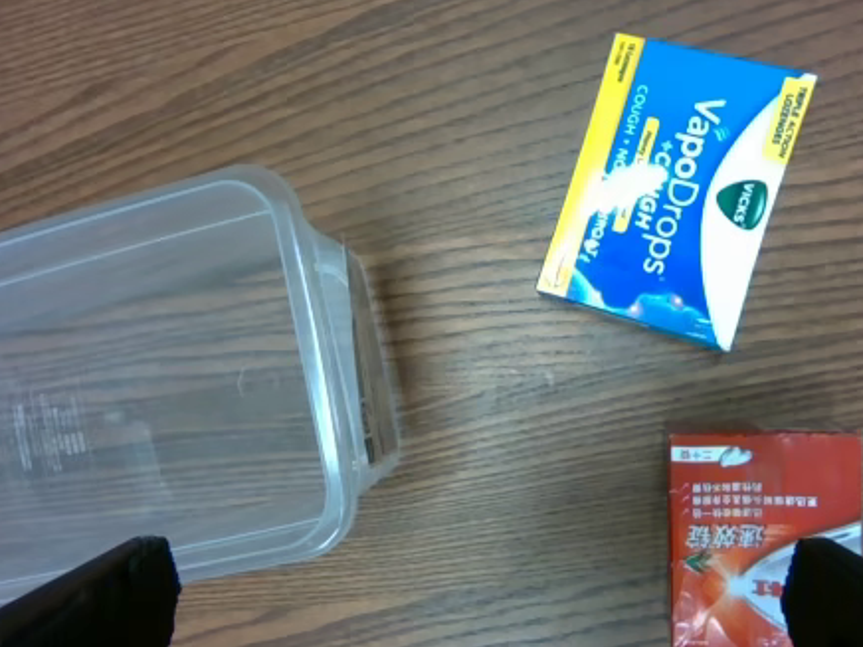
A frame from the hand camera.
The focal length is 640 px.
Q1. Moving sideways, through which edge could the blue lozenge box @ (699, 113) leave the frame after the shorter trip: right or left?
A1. Right.

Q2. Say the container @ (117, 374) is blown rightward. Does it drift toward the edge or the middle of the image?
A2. The middle.

